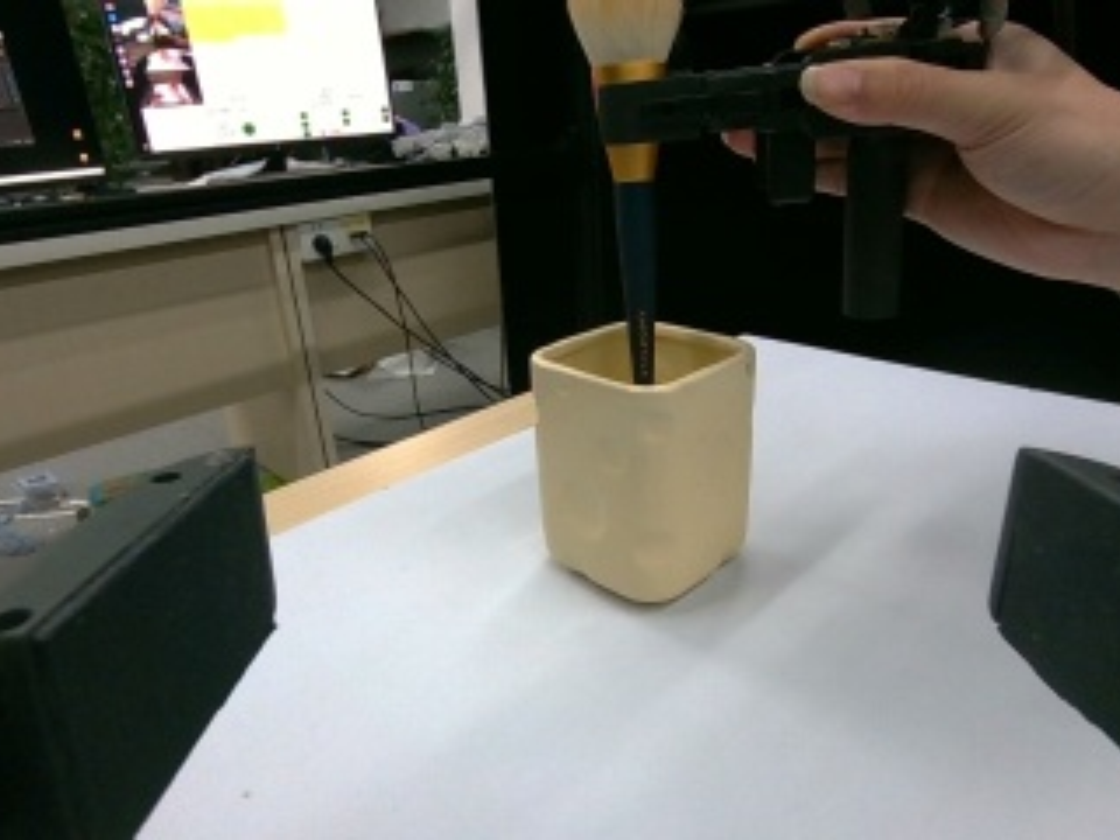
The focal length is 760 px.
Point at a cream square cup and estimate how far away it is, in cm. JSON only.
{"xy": [638, 446], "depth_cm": 30.6}
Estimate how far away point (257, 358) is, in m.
1.53
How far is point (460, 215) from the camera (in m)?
1.74
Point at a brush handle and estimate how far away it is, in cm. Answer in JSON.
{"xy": [635, 194], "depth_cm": 31.4}
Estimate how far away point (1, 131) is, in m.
1.43
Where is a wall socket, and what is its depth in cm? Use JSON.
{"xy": [341, 225], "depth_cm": 154.0}
